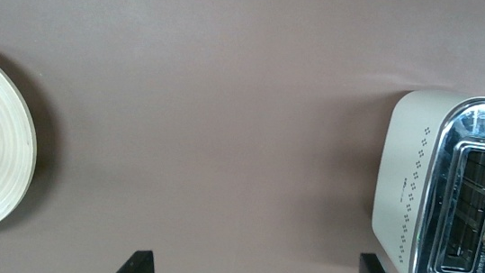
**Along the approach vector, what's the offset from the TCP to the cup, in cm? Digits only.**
not found

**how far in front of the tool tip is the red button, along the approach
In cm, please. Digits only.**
not in this picture

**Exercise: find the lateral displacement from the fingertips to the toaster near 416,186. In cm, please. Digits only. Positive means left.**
-16.6

